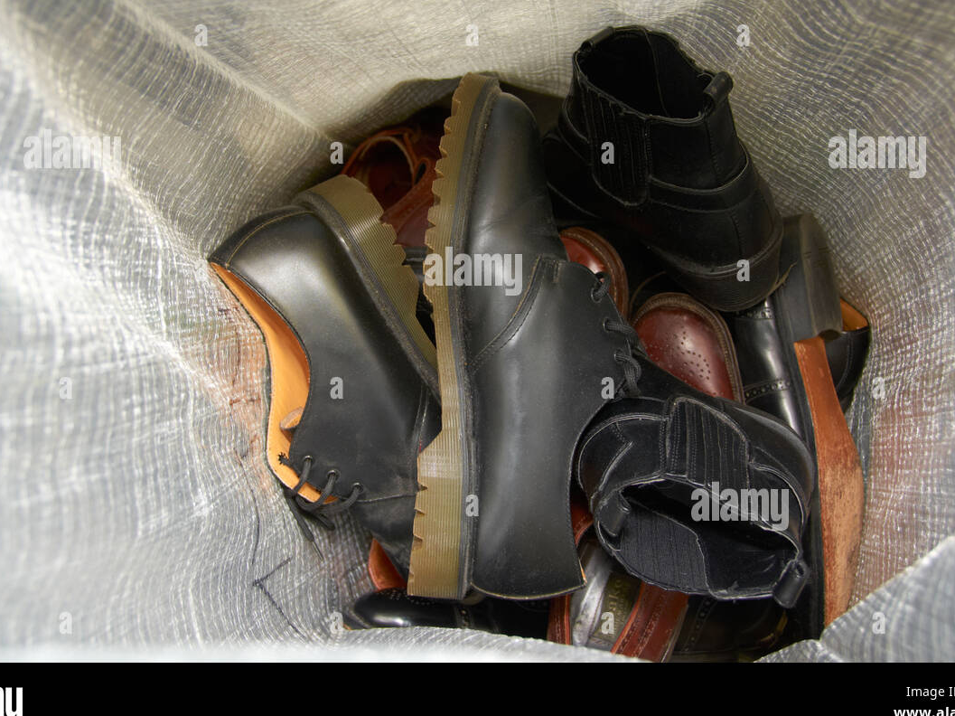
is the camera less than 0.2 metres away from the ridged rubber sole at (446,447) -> no
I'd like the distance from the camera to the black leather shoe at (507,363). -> 0.476 metres.
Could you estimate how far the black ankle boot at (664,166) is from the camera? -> It's roughly 0.472 metres from the lens.
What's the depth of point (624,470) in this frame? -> 0.459 metres, roughly.
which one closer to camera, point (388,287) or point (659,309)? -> It's point (388,287).
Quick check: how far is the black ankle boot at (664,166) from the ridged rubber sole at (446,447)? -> About 0.192 metres, straight-line.
